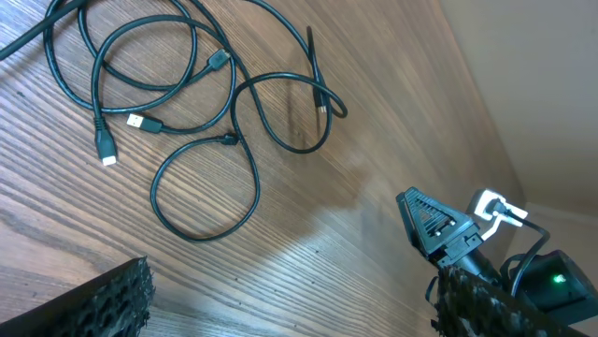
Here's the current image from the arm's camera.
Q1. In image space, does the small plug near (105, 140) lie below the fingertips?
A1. no

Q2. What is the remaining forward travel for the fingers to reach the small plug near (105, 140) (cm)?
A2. 18.6

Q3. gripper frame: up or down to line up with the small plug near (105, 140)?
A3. down

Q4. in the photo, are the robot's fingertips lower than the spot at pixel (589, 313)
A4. no

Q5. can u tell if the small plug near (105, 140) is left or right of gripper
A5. left

